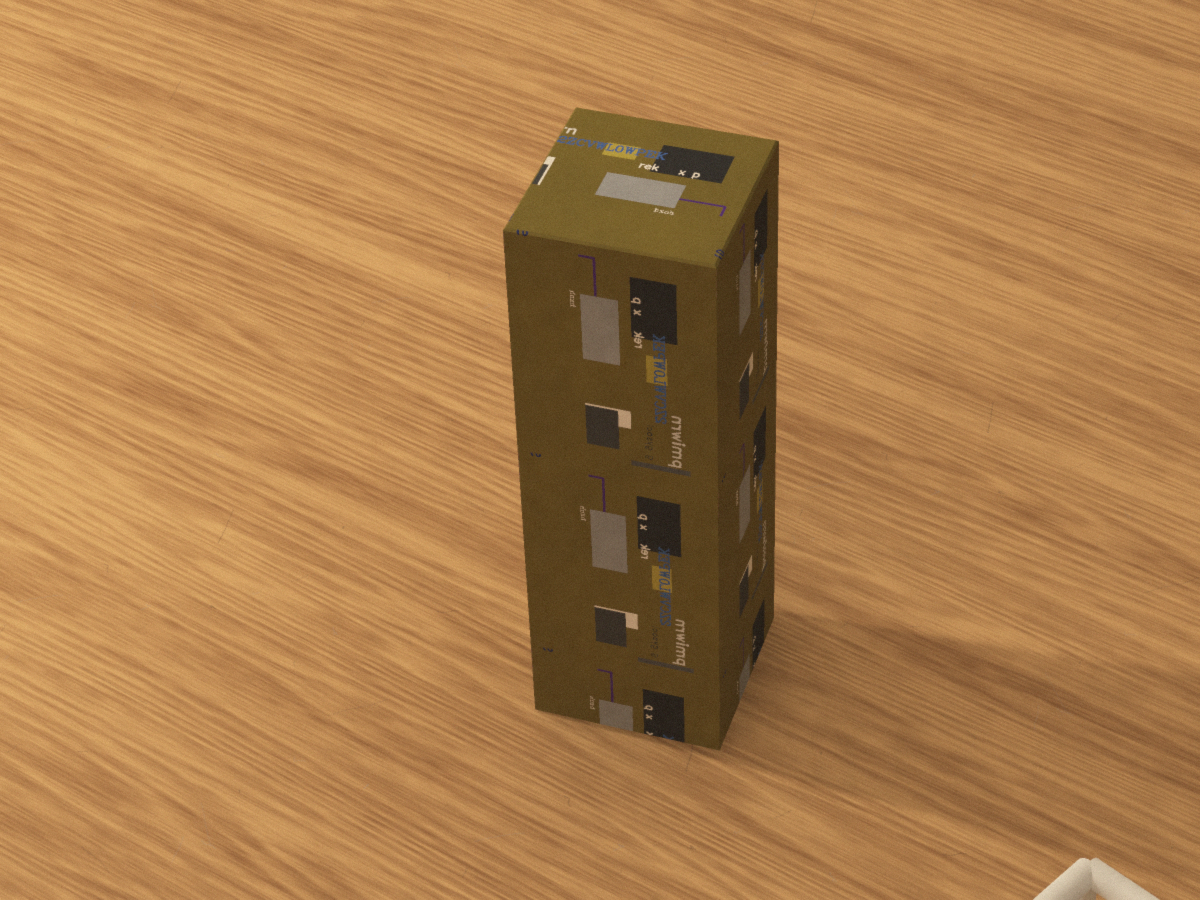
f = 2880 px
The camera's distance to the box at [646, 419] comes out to 89.5 centimeters.
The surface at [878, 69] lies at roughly 129.5 centimeters from the camera.
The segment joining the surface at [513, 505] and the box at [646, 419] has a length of 19.5 centimeters.
